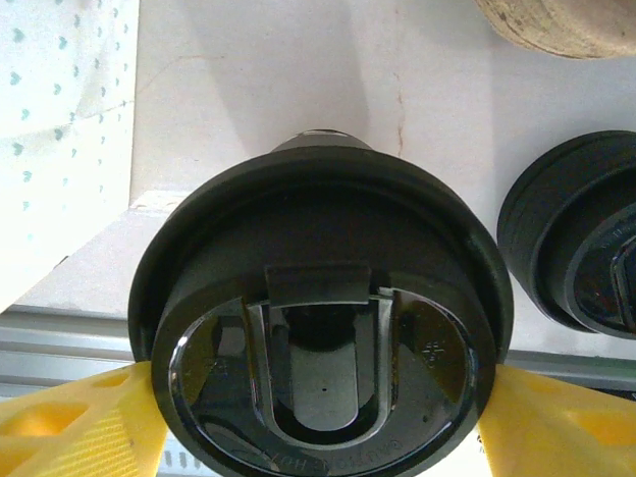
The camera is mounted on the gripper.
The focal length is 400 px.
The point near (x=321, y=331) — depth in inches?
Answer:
3.2
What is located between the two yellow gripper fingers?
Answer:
A black lid
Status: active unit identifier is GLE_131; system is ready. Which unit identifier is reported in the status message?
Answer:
GLE_131
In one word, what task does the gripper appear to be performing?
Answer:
Grasping
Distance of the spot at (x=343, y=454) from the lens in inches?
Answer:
3.7
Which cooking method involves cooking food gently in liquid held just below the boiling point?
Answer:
Simmering
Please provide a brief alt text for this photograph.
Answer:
Yellow gripper around a black lid
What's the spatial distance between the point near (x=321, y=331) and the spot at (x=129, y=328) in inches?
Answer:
1.9
